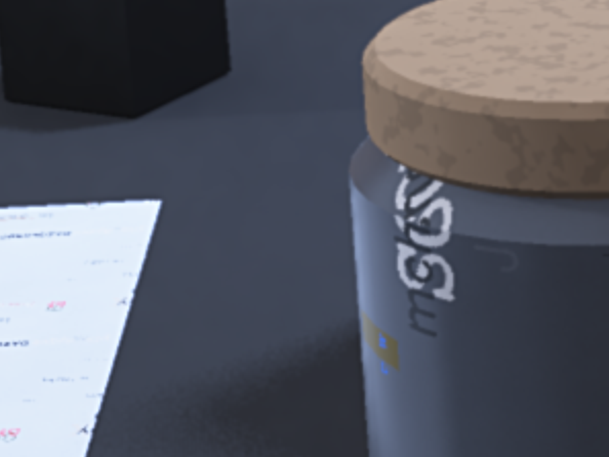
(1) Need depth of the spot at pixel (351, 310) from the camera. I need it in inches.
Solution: Approx. 23.8 in
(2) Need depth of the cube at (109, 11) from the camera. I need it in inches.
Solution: Approx. 29.5 in
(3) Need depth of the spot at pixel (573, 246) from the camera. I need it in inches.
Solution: Approx. 14.6 in
